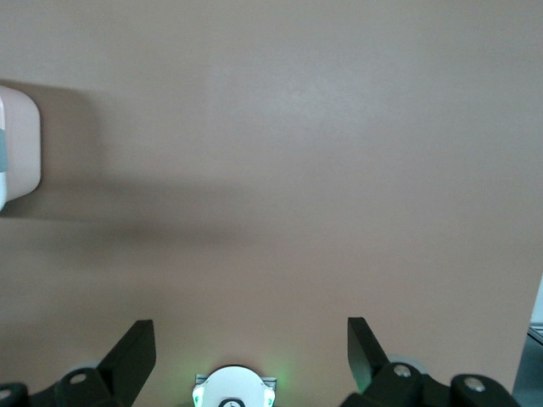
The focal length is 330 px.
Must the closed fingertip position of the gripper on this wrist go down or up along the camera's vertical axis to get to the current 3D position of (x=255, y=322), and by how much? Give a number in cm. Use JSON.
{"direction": "down", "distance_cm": 20.3}

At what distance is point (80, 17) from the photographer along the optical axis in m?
0.582

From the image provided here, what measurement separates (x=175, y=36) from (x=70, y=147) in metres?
0.292

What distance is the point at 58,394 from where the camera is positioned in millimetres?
99

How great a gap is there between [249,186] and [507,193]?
0.547 m

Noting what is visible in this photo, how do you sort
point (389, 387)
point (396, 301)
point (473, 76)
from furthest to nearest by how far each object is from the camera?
point (396, 301)
point (473, 76)
point (389, 387)

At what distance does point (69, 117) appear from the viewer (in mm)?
619

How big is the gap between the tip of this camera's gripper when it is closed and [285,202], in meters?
0.515

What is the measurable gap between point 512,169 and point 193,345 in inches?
30.93

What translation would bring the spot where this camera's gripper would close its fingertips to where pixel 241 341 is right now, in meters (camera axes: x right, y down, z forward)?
(-0.062, 0.249, 0.575)

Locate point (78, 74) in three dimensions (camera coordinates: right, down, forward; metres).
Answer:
(-0.361, -0.242, 0.603)

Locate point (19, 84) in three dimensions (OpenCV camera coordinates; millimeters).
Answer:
(-470, -223, 602)

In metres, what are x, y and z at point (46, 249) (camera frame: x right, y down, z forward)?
(-0.470, 0.093, 0.673)

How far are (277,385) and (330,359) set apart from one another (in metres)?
0.139

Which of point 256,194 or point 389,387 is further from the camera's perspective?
point 256,194

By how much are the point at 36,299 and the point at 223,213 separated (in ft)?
1.467

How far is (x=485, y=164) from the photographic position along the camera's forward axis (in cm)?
67.4

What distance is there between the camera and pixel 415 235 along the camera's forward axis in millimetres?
701

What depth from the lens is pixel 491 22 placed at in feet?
2.016

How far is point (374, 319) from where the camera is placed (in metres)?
0.741

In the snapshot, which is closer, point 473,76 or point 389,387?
point 389,387

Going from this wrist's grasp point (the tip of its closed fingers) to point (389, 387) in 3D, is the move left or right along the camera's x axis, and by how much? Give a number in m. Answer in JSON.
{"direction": "right", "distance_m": 0.046}

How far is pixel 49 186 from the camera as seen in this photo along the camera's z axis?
645 millimetres

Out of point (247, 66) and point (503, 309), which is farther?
point (503, 309)

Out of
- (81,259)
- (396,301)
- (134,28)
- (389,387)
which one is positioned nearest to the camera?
(389,387)

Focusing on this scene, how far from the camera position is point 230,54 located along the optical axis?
0.608m

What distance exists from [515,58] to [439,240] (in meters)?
0.384
